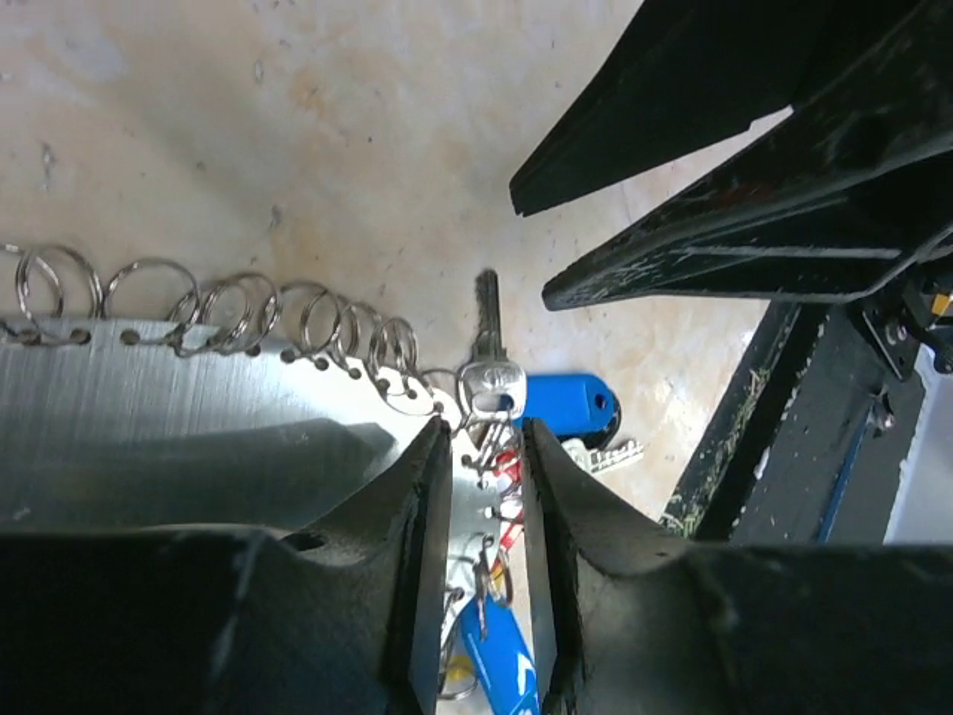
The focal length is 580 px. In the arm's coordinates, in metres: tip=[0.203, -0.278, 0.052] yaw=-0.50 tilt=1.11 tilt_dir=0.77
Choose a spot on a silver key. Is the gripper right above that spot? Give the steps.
Silver key: at (495, 380)
Spot straight below the gripper: (420, 436)
Offset right in the picture ≈ 0.029 m
Offset up in the picture ≈ 0.020 m
Picture right, in the arm's axes = (cos(yaw), sin(yaw)) = (cos(-0.50), sin(-0.50)) = (0.878, -0.479)
Picture up, in the arm's axes = (-sin(yaw), cos(yaw)) = (0.479, 0.878)
Move = offset right · picture right + offset up · picture up = 0.029 · (0.878, -0.479) + 0.020 · (0.479, 0.878) = (0.035, 0.004) m
Target = tip + move = (0.203, -0.278) + (0.035, 0.004) = (0.238, -0.274) m
Distance to move = √(0.035² + 0.004²) = 0.035 m
Lined up (within 0.02 m)? 0.035 ≥ 0.02, so no
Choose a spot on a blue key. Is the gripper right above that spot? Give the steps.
Blue key: at (504, 669)
Spot straight below the gripper: (420, 436)
Offset right in the picture ≈ 0.025 m
Offset up in the picture ≈ -0.072 m
Picture right, in the arm's axes = (cos(yaw), sin(yaw)) = (cos(-0.50), sin(-0.50)) = (0.878, -0.479)
Picture up, in the arm's axes = (-sin(yaw), cos(yaw)) = (0.479, 0.878)
Move = offset right · picture right + offset up · picture up = 0.025 · (0.878, -0.479) + (-0.072) · (0.479, 0.878) = (-0.013, -0.075) m
Target = tip + move = (0.203, -0.278) + (-0.013, -0.075) = (0.190, -0.353) m
Distance to move = √((-0.013)² + (-0.075)²) = 0.076 m
Lined up (within 0.02 m)? 0.076 ≥ 0.02, so no
